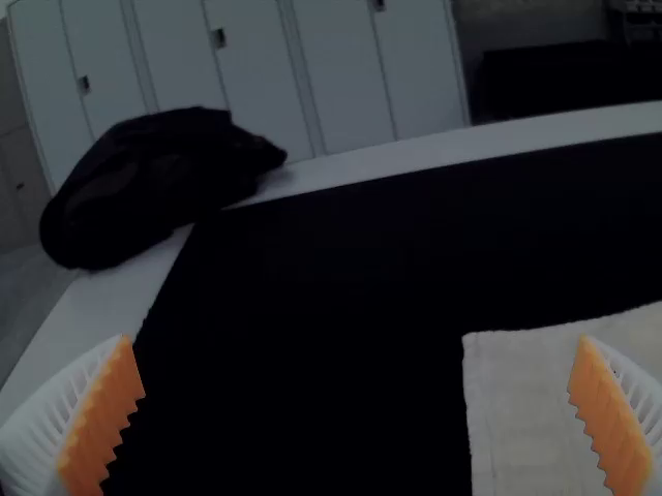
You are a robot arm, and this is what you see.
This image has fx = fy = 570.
**Question:** In this picture, how far from the camera is the point at 322,44? Tell me briefly.
**Answer:** Maybe 10.8 ft.

**Question:** Which of these two is further from the camera: the point at 85,148, the point at 629,329? Answer in a sentence.
**Answer:** The point at 85,148 sits farther back.

**Question:** I wonder if the point at 68,338 is further away from the camera than the point at 19,150.
**Answer:** no

**Question:** Is it more than 21 ft from the camera to the point at 33,203?
**Answer:** no

**Question:** please estimate depth for the point at 371,88
Answer in a sentence.
**Answer:** Its depth is about 11.3 ft.

